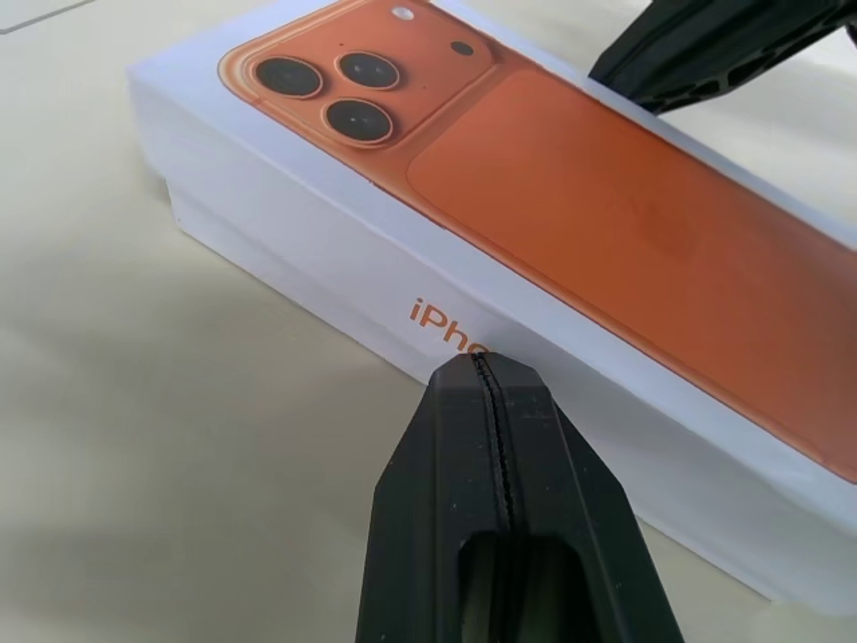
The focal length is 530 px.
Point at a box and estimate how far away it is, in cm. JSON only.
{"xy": [257, 193], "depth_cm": 10.0}
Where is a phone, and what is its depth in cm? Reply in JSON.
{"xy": [445, 103], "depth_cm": 11.7}
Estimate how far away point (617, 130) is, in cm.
13.2
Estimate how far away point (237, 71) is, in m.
0.104
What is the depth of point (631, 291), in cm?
9.8
